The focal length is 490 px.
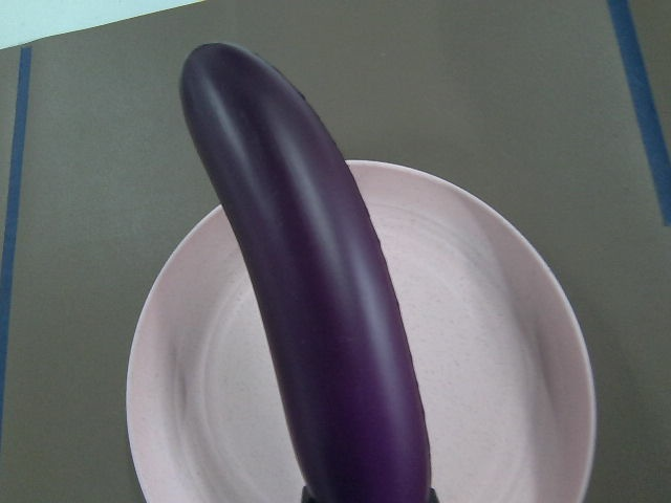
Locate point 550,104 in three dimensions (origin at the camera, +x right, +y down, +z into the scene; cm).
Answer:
(11.9, -8.3, 27.0)

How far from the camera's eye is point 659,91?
0.847 ft

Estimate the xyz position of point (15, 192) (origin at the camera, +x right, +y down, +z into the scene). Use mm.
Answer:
(-227, -44, 344)

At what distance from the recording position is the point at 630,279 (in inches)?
9.54

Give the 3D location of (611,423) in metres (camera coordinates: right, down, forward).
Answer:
(0.131, 0.081, 0.231)

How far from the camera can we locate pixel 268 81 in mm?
114

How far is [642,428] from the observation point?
228 millimetres

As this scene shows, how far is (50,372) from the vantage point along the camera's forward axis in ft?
1.007

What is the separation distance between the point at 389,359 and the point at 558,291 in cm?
14.3

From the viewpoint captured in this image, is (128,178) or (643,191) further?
(128,178)

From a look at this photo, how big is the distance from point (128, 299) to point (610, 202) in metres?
0.282

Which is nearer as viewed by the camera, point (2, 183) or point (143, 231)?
point (143, 231)

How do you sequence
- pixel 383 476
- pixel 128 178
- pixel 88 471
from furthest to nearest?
pixel 128 178
pixel 88 471
pixel 383 476

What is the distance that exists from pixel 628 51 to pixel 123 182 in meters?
0.314

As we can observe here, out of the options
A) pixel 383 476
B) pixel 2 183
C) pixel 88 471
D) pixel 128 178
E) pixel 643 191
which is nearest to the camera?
pixel 383 476

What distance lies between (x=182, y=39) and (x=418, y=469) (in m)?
0.328

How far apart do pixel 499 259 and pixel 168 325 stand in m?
0.181

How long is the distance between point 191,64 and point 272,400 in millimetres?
193

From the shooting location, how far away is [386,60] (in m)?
0.299

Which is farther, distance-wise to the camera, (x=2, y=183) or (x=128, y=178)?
(x=2, y=183)

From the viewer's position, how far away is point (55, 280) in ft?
1.052

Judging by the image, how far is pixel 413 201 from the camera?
0.257 metres

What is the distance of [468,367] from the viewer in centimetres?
24.5
